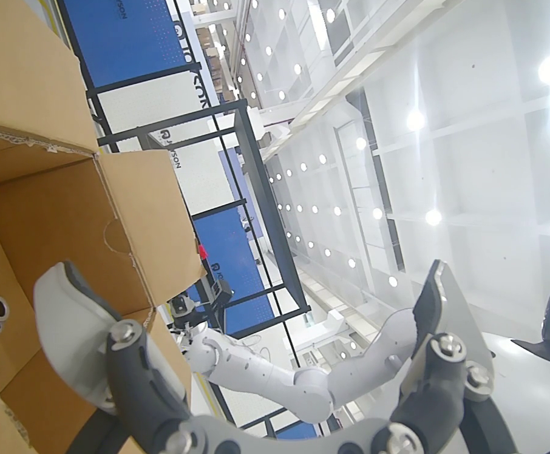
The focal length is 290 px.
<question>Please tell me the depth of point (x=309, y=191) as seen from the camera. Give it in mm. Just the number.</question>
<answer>8153</answer>
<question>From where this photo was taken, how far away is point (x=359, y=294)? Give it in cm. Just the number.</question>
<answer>729.2</answer>
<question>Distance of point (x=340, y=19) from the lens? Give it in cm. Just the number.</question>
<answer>562.4</answer>
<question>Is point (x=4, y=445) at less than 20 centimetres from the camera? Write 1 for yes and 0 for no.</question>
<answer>1</answer>
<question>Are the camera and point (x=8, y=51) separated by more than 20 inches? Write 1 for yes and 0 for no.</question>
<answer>0</answer>
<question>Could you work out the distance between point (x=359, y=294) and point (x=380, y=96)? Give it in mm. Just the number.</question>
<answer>4555</answer>
